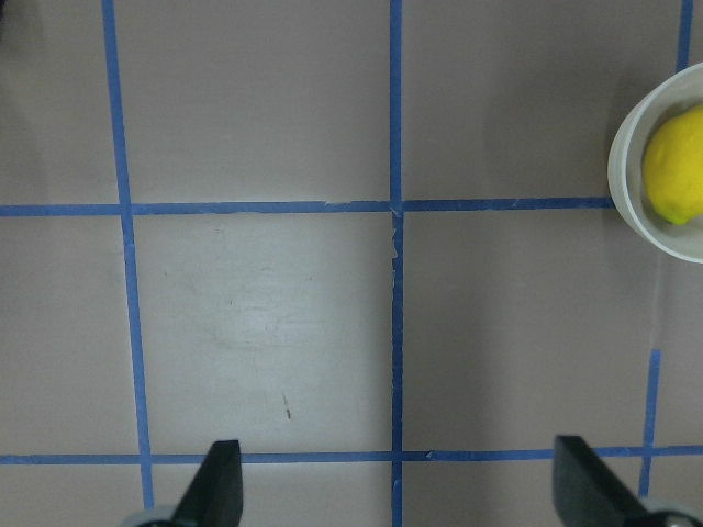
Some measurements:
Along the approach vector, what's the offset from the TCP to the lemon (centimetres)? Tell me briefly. Approx. 25.5cm.
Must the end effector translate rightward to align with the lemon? yes
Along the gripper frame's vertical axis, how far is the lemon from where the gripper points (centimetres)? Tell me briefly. I'd say 10.7cm up.
